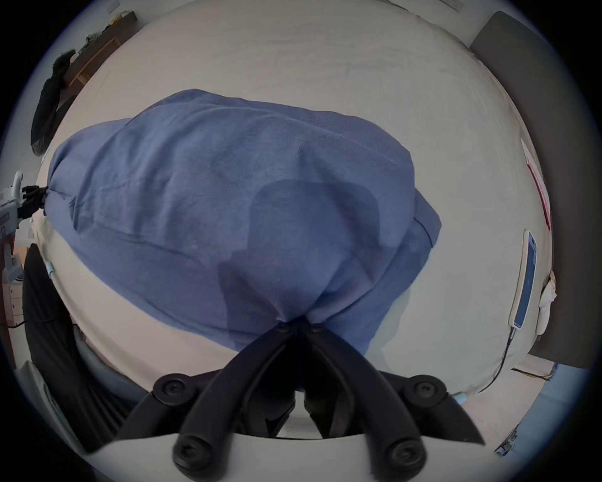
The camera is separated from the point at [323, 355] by 70 mm.
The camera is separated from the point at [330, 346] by 74 mm.
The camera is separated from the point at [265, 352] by 69 mm.
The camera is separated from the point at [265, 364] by 61 mm.
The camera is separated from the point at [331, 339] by 81 mm.
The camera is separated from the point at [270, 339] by 82 mm.
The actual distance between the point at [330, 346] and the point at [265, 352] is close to 31 mm.
